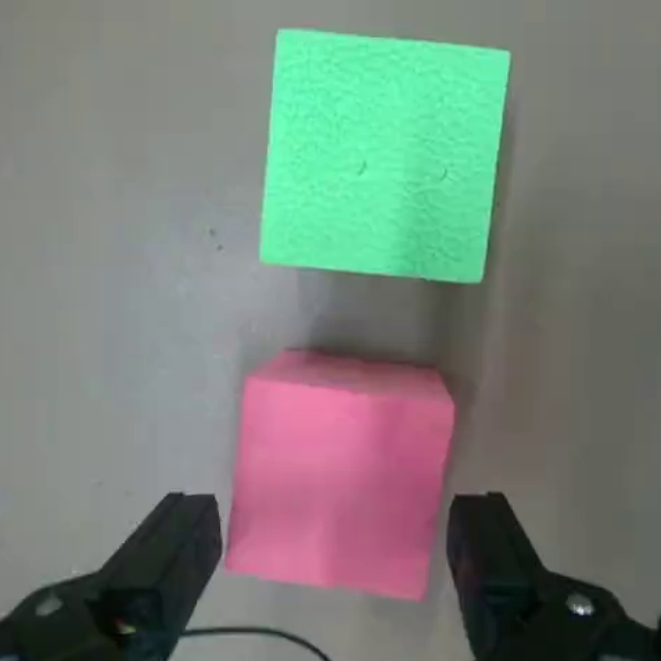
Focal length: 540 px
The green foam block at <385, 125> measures 5.9 cm across.
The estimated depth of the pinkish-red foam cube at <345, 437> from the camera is 14.9 cm.
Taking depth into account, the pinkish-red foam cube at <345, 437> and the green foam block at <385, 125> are 8.4 cm apart.
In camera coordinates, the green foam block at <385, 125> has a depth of 13.8 cm.
